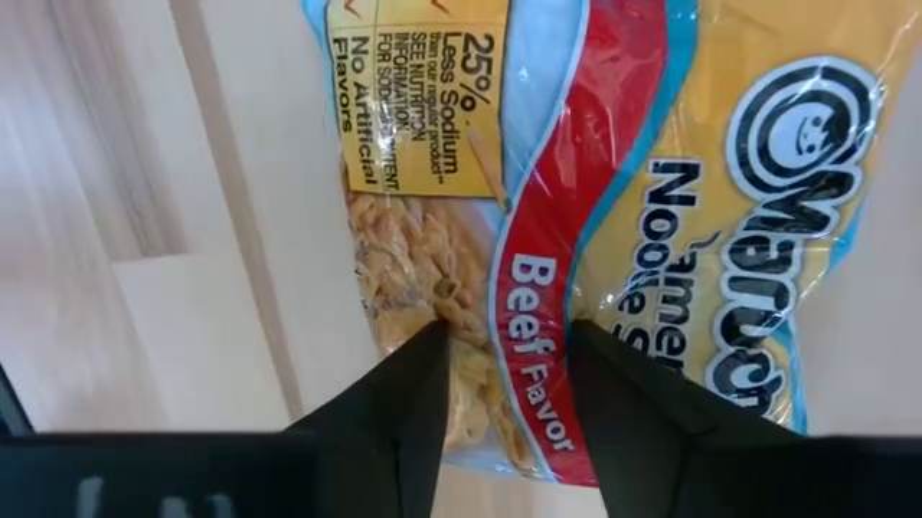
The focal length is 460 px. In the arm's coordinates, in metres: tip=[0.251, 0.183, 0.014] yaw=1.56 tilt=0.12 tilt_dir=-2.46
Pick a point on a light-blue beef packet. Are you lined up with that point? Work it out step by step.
Light-blue beef packet: at (576, 189)
Where the gripper would land: (519, 340)
Error right in the picture ≈ 0.010 m
Error up in the picture ≈ 0.037 m
Picture right, in the arm's axes = (cos(yaw), sin(yaw)) = (cos(1.56), sin(1.56)) = (0.011, 1.000)
Picture up, in the arm's axes = (-sin(yaw), cos(yaw)) = (-1.000, 0.011)
Move = error right × picture right + error up × picture up = 0.010 × (0.011, 1.000) + 0.037 × (-1.000, 0.011) = (-0.037, 0.010) m
Goal = tip + move = (0.251, 0.183) + (-0.037, 0.010) = (0.214, 0.193) m
Distance to move = √((-0.037)² + 0.010²) = 0.038 m
Lined up (within 0.02 m)? 0.038 ≥ 0.02, so no
